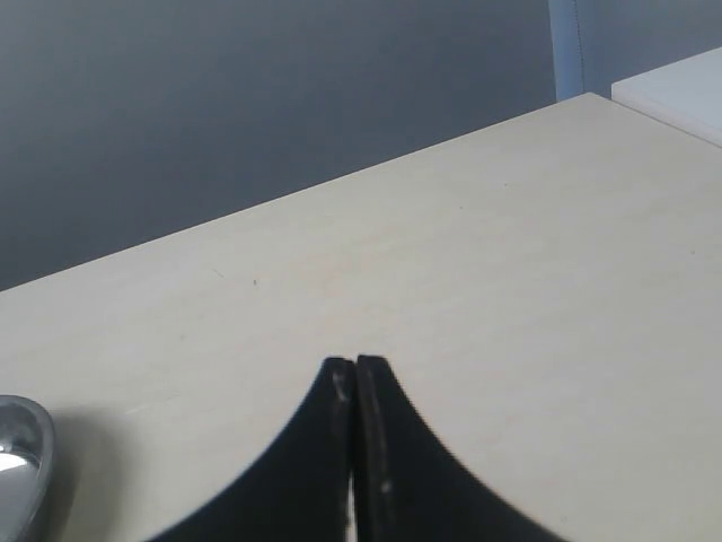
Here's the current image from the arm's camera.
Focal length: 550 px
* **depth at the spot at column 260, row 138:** 947 millimeters.
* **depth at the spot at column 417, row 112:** 981 millimeters.
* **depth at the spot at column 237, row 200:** 991 millimeters.
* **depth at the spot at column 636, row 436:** 290 millimeters.
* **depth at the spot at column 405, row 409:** 93 millimeters.
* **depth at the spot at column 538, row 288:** 399 millimeters.
